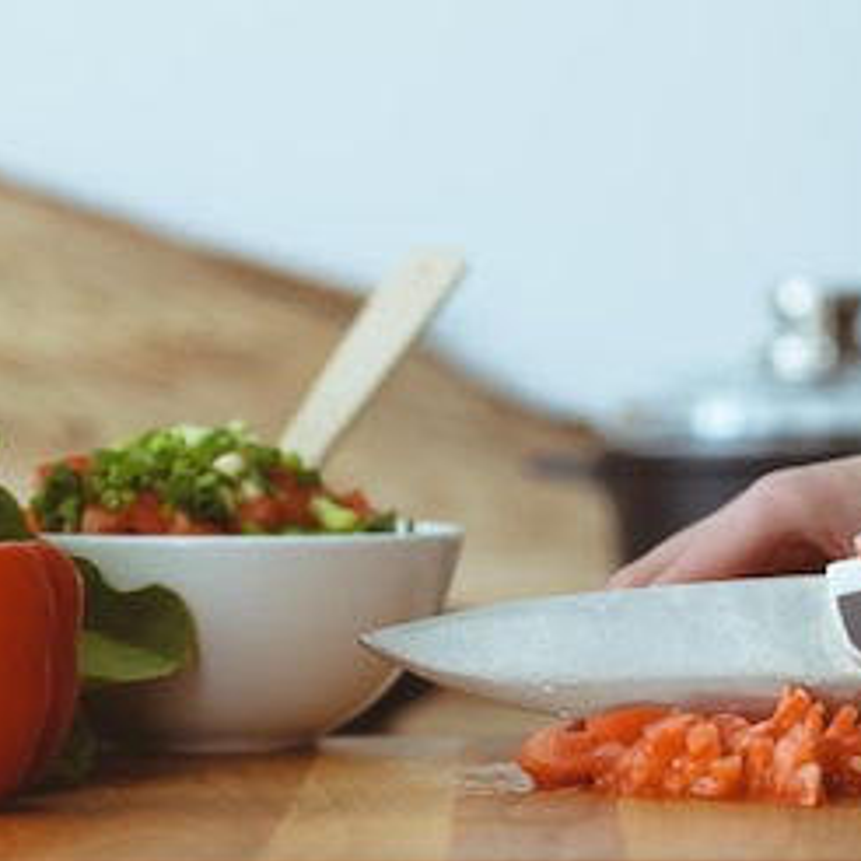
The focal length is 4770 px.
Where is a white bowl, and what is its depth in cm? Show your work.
Pixel: (267, 631)
Endpoints: (89, 698), (453, 575)
Size in the image = sqrt((453 - 89)^2 + (698 - 575)^2) = 384 px
True size ≈ 13.5 cm
Distance from the camera = focal length * true size / size in the image = 4770 * 13.5 / 384 = 167.7 cm
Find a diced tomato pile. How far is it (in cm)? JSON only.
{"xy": [733, 754], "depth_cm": 147.3}
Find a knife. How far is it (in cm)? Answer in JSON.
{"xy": [750, 635], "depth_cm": 151.4}
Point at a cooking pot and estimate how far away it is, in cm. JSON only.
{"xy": [799, 428], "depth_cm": 249.9}
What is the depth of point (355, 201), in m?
2.963
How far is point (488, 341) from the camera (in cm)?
296.7
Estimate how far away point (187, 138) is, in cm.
295.5
